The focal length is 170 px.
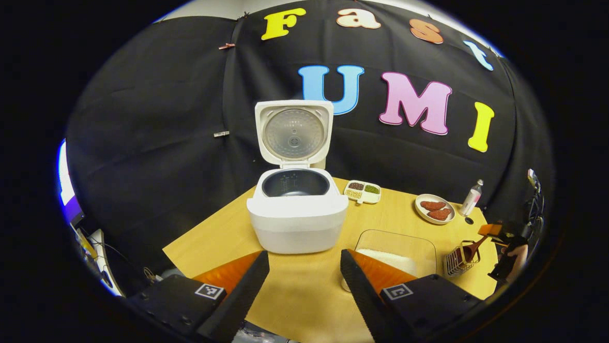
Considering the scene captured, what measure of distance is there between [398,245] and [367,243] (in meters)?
0.09

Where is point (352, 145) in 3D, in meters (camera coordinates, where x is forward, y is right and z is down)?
(0.799, 0.240, -0.152)

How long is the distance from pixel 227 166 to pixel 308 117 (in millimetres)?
800

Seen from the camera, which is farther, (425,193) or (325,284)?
(425,193)

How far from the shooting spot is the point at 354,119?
74.1cm

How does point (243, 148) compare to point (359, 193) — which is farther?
point (243, 148)

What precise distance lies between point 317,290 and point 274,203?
26.2 centimetres

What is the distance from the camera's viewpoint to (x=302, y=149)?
0.56 m

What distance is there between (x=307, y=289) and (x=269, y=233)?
18.4 cm

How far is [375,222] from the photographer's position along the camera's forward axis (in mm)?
517

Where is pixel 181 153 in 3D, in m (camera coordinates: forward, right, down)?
(0.730, -0.683, -0.120)

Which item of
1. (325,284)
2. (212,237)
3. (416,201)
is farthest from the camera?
(416,201)

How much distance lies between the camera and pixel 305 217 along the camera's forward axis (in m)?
0.32

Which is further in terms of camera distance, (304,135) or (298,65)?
(298,65)

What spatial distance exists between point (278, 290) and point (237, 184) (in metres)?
0.94

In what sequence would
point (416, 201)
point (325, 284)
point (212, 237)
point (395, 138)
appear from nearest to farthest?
point (325, 284), point (212, 237), point (416, 201), point (395, 138)

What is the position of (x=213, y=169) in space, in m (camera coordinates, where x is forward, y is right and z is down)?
(0.952, -0.587, -0.017)

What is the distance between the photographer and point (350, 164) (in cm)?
84.5

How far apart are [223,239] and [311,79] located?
34.64 inches

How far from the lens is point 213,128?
2.907 ft

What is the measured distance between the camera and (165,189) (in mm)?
664

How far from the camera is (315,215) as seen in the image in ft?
1.04

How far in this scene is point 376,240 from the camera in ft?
1.18
